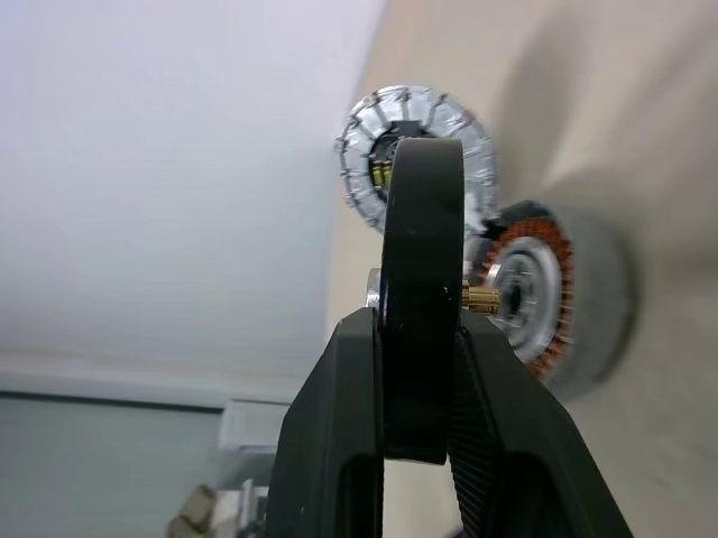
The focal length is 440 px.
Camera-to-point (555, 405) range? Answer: Approximately 6.7 cm
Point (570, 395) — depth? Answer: Approximately 19.7 cm
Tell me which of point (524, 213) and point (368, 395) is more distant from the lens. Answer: Point (524, 213)
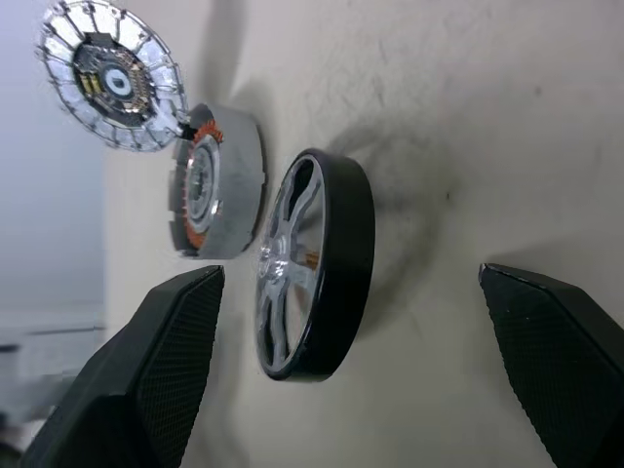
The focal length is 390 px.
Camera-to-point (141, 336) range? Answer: Approximately 6.5 cm
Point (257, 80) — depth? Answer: Approximately 23.0 cm
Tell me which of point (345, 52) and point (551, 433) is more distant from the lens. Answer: Point (345, 52)
